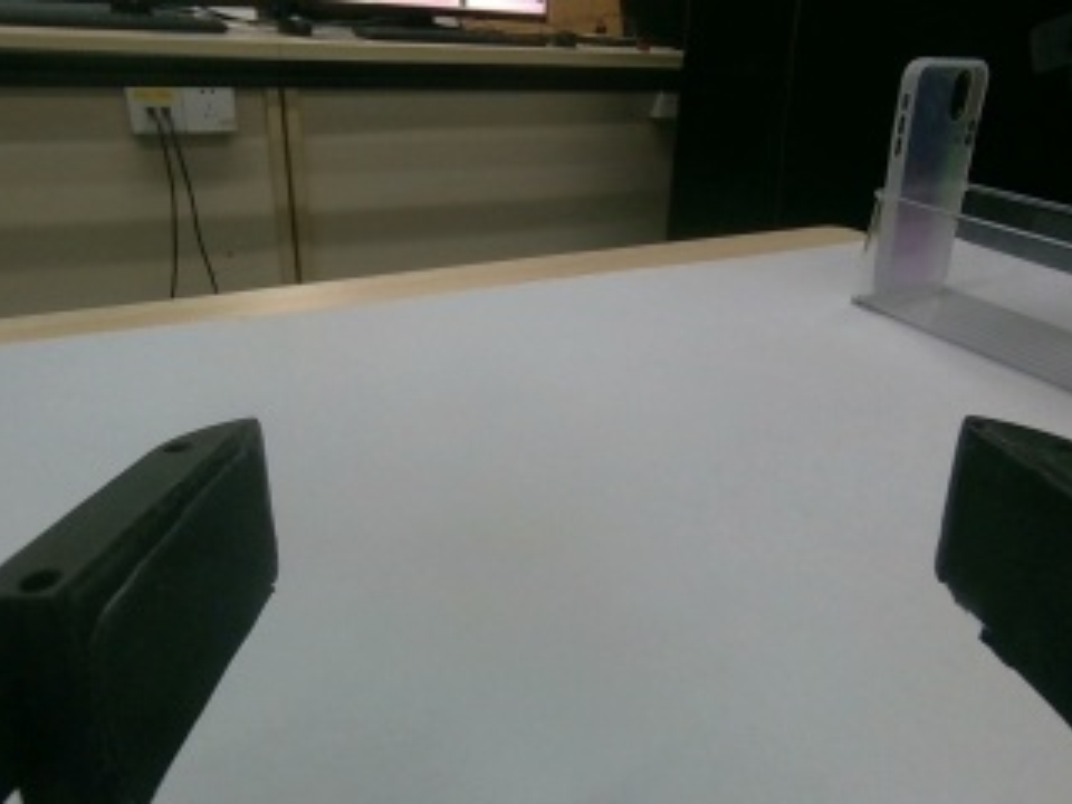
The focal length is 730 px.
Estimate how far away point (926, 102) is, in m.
0.42
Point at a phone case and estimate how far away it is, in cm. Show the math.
Pixel: (943, 82)
Opposite edges: (903, 288), (949, 61)
Size in the image = sqrt((949 - 903)^2 + (288 - 61)^2) = 232 px
Physical size: about 13.2 cm
Distance from the camera = focal length * physical size / size in the image = 730 * 13.2 / 232 = 41.5 cm
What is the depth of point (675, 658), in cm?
20.5
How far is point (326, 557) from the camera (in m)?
0.23
